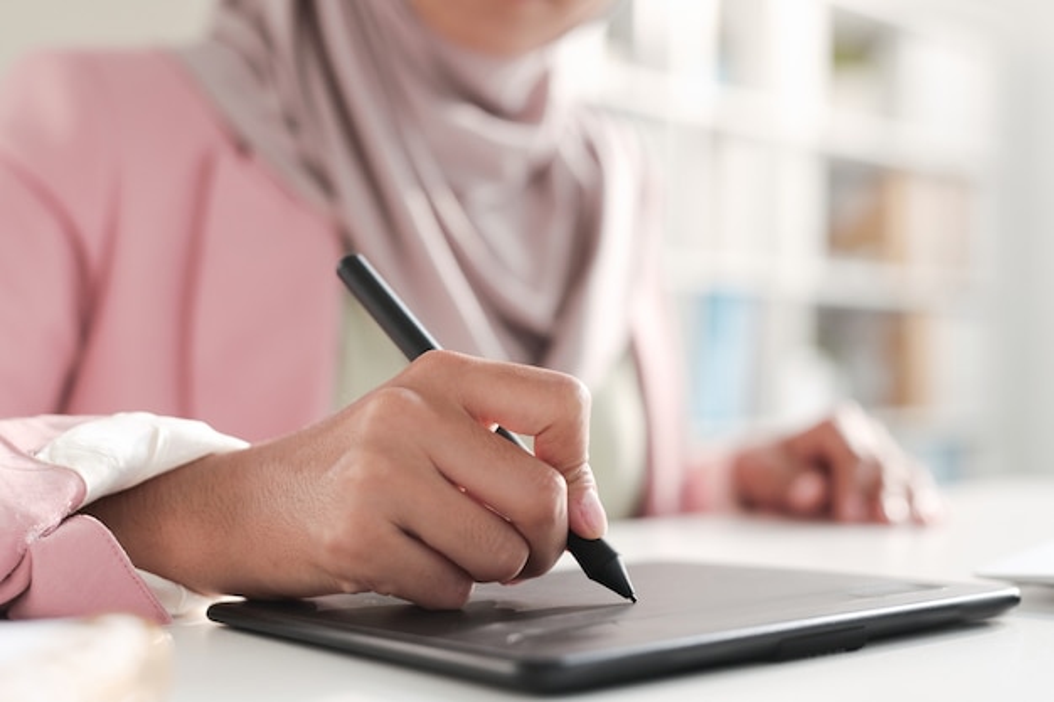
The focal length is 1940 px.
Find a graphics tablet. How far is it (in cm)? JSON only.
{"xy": [620, 630], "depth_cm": 57.1}
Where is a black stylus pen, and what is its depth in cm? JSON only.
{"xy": [425, 342], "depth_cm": 66.5}
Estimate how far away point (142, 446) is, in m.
0.656
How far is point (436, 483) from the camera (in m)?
0.610
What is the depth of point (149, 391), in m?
0.993
